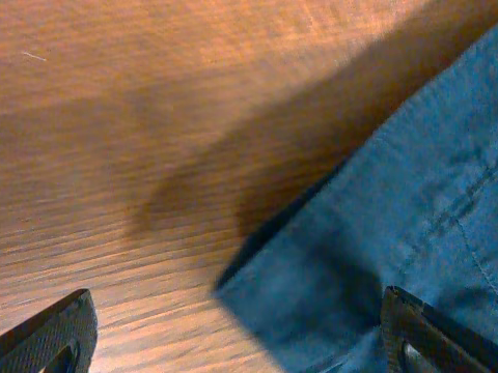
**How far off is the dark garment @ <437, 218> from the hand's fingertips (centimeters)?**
8.7

